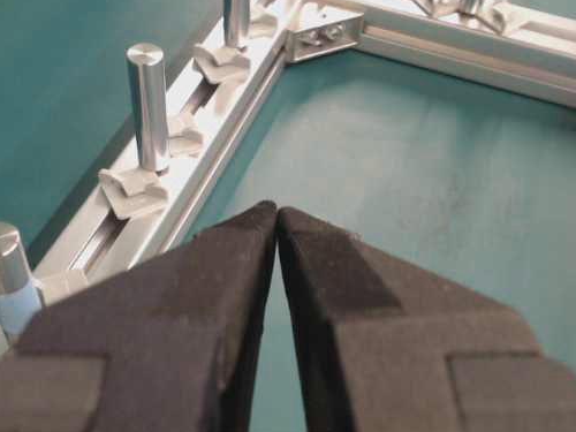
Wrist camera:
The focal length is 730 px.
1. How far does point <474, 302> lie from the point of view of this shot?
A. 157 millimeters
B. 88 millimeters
B.
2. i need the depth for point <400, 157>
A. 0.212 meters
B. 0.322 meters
B.
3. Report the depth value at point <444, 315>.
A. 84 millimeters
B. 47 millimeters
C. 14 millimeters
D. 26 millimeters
A.
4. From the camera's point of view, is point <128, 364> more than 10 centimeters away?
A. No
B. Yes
A.
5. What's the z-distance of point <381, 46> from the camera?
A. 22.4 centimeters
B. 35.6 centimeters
B.
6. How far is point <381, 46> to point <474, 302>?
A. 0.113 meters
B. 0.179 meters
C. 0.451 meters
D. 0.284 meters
D.
